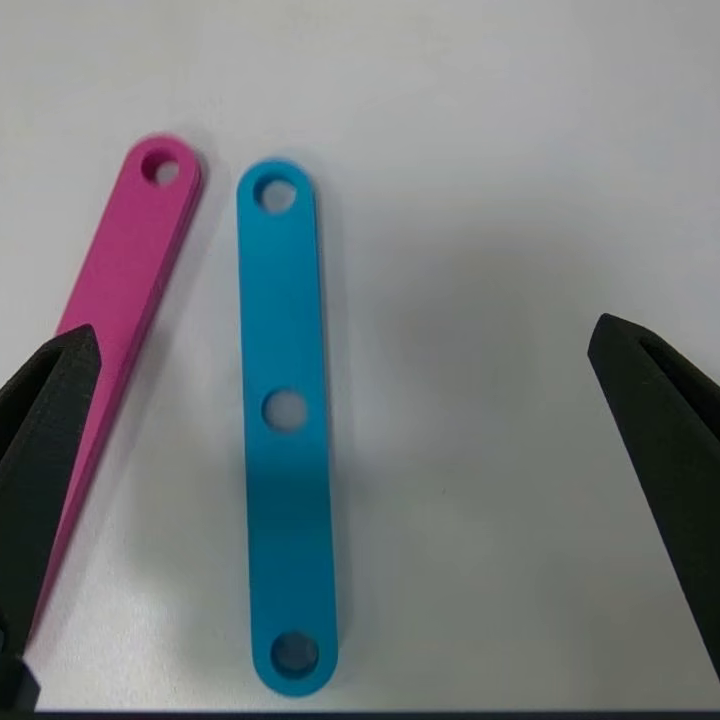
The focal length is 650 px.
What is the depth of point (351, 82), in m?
0.165
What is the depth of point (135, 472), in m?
0.149
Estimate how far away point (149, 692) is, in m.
0.140
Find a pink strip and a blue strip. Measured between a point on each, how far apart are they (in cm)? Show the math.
Pink strip: pixel (114, 298), depth ~ 14.9 cm
Blue strip: pixel (283, 341), depth ~ 14.7 cm
Offset across the image ~ 4.0 cm
Depth offset = 14.9 - 14.7 = 0.2 cm
Total distance = sqrt(offset across the image**2 + depth offset**2) = sqrt(4.0**2 + 0.2**2) = 4.0 cm
